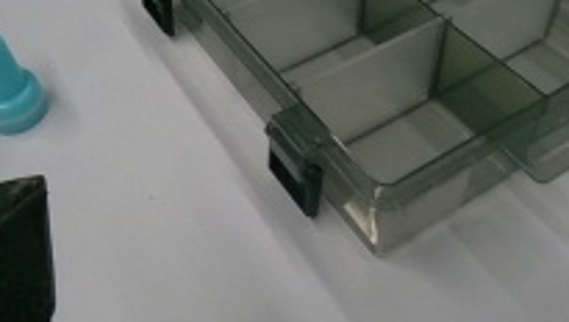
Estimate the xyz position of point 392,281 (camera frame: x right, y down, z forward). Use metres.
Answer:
(0.035, 0.039, 0.196)

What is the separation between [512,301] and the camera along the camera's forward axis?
0.621 feet

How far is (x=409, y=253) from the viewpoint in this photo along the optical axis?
0.20 meters

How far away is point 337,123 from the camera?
0.22 meters

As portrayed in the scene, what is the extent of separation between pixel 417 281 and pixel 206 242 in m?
0.07

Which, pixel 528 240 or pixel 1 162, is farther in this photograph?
pixel 1 162

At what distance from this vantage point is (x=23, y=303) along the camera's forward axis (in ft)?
0.26

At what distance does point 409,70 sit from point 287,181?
0.06 m

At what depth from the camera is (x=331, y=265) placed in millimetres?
201

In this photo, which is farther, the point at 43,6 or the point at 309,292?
the point at 43,6

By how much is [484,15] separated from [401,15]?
0.104ft

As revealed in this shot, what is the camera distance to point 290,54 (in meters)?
0.25

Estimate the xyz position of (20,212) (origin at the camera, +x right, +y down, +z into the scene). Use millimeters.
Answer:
(-34, 7, 77)

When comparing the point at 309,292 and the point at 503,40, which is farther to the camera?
the point at 503,40

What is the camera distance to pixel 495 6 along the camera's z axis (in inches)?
8.76

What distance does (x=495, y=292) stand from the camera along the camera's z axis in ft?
0.63

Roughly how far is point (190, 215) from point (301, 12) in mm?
91

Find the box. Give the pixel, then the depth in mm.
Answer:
[476, 26], 224 mm
